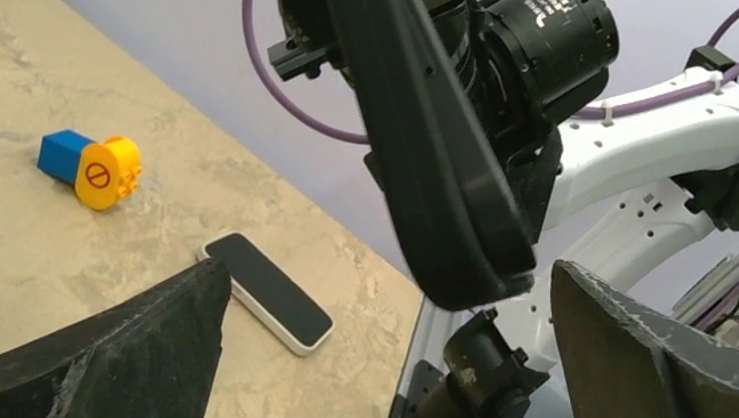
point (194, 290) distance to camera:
129 millimeters
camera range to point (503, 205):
86 millimeters
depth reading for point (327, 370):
572 millimeters
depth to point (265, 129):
831 millimeters
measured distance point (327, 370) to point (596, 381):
484 millimeters
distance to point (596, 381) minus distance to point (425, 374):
-540 millimeters
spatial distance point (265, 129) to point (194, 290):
723 millimeters
